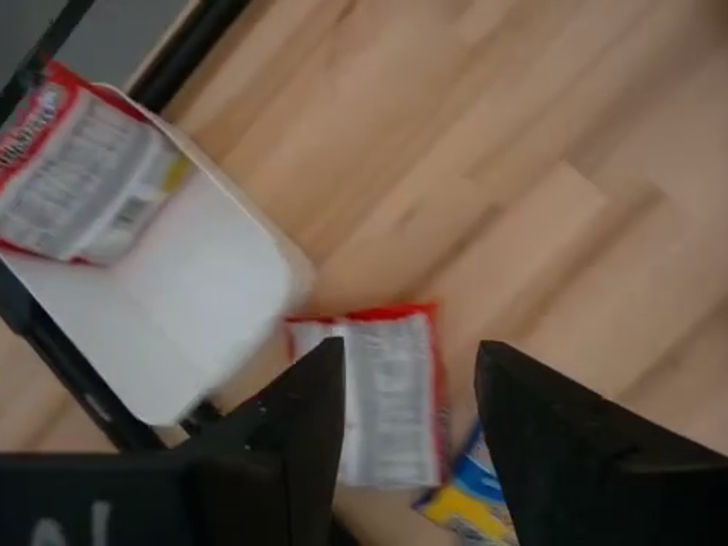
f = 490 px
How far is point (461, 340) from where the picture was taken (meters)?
Looks like 0.336 m.
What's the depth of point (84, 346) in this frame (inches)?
Around 12.0 in.
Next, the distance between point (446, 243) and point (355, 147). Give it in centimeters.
Around 9.4 cm.
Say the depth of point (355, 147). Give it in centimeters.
Estimated at 35.2 cm.
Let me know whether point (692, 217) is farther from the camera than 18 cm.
yes
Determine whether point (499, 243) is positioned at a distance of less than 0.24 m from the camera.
no
